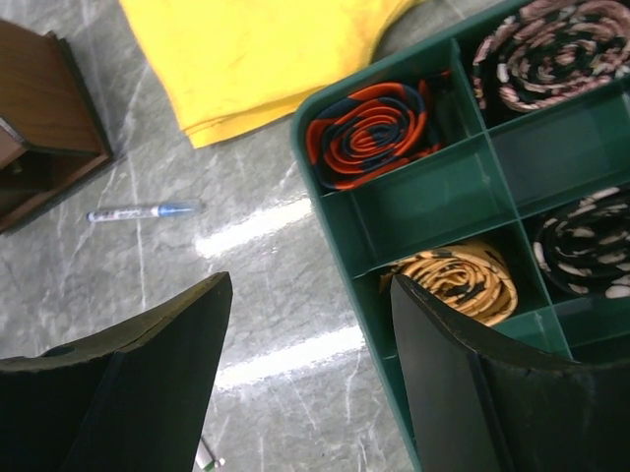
<question>Where along the depth axis is the point at (197,184), counting from the camera in cm? Just the number.</question>
<answer>37.7</answer>
<question>How far does the point at (188,215) lie from the point of view of this shot in cm? Just the number.</question>
<answer>38.2</answer>
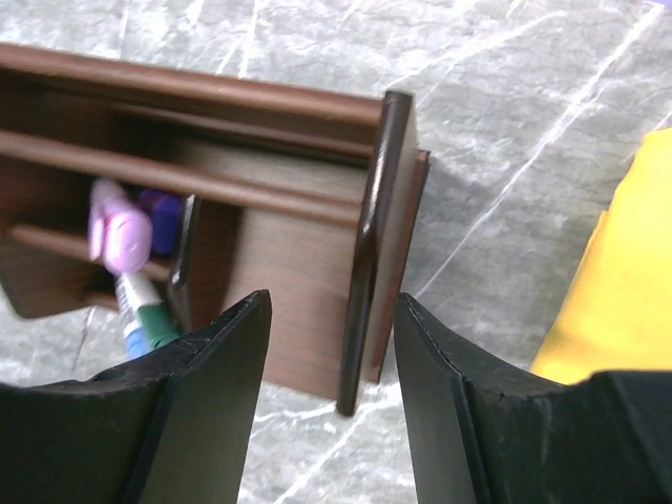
<question>Where along the depth axis is the point at (485,419), counting from the camera in cm? Just the number.</question>
<answer>5.3</answer>
<question>How far does the point at (294,198) lie from the point of view of this shot in cm? Just the number.</question>
<answer>14.2</answer>
